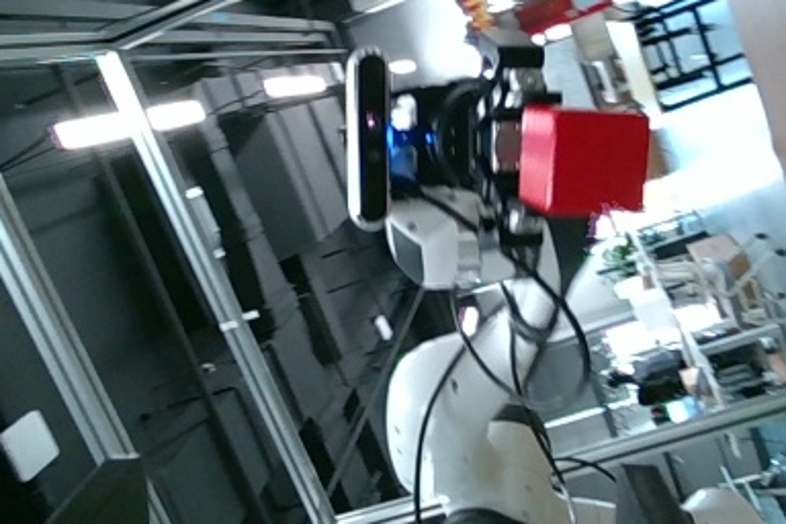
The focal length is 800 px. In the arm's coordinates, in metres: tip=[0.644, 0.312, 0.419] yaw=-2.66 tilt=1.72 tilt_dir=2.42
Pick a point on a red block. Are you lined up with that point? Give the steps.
Red block: at (584, 160)
Spot straight below the gripper: right of the picture
Gap right in the picture: about 0.060 m (as if seen from straight overhead; perspective puts the point's pixel left of the landing spot)
Gap up in the picture: about -0.209 m
Picture right, in the arm's axes = (cos(yaw), sin(yaw)) = (cos(-2.66), sin(-2.66)) = (-0.886, -0.463)
Picture up, in the arm's axes = (-sin(yaw), cos(yaw)) = (0.463, -0.886)
Move = gap right * picture right + gap up * picture up = 0.060 * (-0.886, -0.463) + (-0.209) * (0.463, -0.886) = (-0.150, 0.157) m
Target = tip + move = (0.644, 0.312) + (-0.150, 0.157) = (0.494, 0.469) m
Distance to move = sqrt((-0.150)^2 + 0.157^2) = 0.217 m
Lined up (within 0.02 m)? 0.217 >= 0.02, so no
